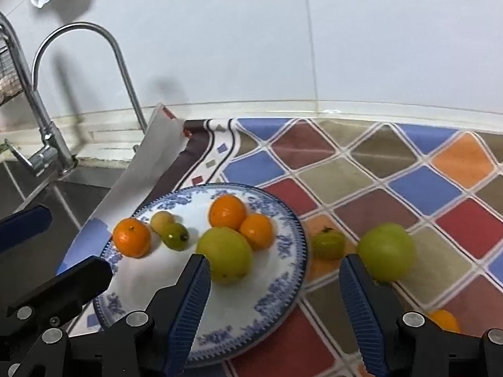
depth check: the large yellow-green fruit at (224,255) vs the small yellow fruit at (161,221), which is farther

The small yellow fruit.

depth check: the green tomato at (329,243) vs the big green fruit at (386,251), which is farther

The green tomato.

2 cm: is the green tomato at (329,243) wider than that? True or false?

True.

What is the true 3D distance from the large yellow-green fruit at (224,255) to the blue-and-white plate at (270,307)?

5.7 cm.

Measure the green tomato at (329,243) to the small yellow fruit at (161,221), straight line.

17.7 cm.

